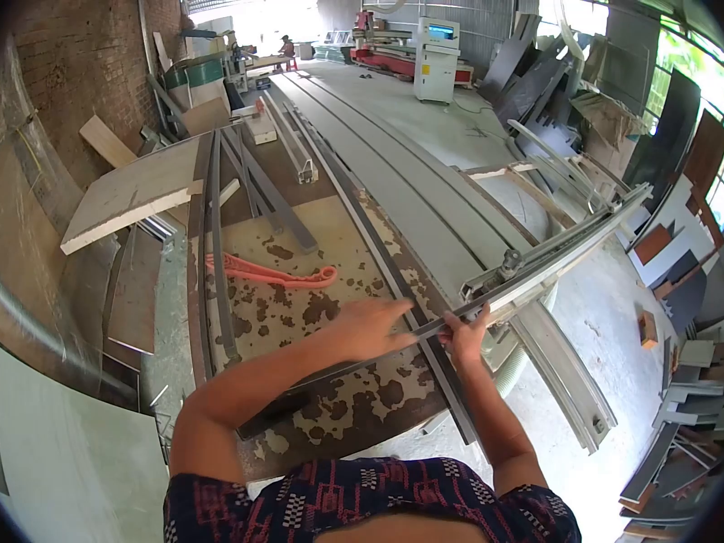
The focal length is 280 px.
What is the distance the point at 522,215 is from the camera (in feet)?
7.811

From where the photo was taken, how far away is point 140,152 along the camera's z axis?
1963mm

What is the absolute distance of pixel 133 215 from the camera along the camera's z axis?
888 mm

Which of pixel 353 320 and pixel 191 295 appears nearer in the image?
pixel 353 320

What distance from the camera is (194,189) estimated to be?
0.935 meters

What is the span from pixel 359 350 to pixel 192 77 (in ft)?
13.477

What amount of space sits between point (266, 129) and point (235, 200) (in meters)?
0.576

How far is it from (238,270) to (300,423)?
409 millimetres

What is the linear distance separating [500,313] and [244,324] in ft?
1.996

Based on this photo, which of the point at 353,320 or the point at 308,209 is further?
the point at 308,209

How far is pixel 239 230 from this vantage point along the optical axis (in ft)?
2.551

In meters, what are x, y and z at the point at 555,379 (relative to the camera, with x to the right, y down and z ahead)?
(0.538, 0.306, 0.595)

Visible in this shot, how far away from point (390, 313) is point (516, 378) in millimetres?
1386

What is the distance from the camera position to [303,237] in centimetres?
75.0

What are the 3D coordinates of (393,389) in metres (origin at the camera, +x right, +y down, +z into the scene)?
(0.063, 0.233, 0.512)

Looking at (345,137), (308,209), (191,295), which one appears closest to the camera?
(191,295)

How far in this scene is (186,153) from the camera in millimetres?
1183

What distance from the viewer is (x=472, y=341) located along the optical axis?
1.430 ft

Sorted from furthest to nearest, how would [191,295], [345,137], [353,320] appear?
[345,137]
[191,295]
[353,320]

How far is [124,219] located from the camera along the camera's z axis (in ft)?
2.859

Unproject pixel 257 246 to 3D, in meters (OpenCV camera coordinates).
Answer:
(-0.293, -0.070, 0.739)

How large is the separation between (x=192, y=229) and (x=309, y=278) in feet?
1.548
